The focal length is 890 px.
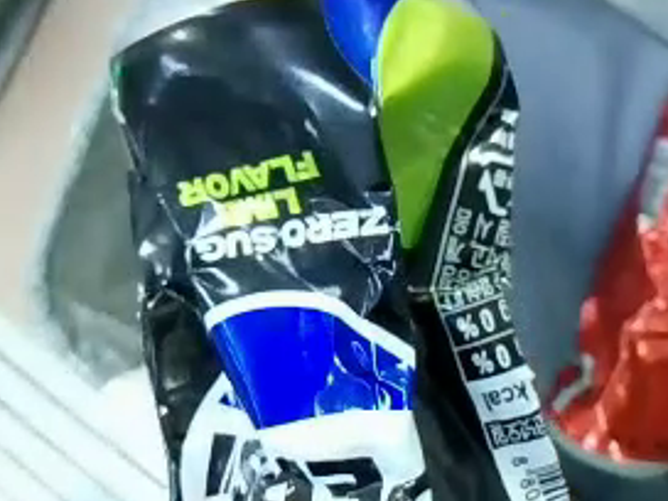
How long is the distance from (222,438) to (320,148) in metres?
0.035

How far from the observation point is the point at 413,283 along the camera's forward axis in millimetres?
102

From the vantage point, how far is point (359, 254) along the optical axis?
3.89 inches

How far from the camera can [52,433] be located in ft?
1.862

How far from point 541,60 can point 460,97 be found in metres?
0.223

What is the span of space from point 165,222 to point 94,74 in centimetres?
29.3

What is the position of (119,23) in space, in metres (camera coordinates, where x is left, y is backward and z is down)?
(0.093, -0.370, -0.098)

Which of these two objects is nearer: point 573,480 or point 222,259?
point 222,259

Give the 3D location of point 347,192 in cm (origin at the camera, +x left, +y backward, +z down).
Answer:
(-0.1, -9.9, -0.6)

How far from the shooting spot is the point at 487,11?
1.041 feet

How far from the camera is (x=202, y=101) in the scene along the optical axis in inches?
4.03

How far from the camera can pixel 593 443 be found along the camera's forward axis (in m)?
0.282

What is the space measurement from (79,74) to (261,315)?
30.9 centimetres

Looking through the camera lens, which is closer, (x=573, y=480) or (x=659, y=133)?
(x=659, y=133)

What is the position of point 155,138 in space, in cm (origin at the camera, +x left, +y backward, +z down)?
(2.1, -10.5, -1.3)

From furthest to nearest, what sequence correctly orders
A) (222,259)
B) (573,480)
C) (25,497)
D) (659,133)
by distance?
(25,497) → (573,480) → (659,133) → (222,259)

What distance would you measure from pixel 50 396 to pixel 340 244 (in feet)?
1.672

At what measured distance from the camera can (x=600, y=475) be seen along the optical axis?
0.324 m

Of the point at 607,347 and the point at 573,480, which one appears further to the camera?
the point at 573,480

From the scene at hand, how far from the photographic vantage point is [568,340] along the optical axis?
32.2 cm

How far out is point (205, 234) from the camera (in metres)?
0.102

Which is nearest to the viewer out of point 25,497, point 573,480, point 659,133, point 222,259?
point 222,259
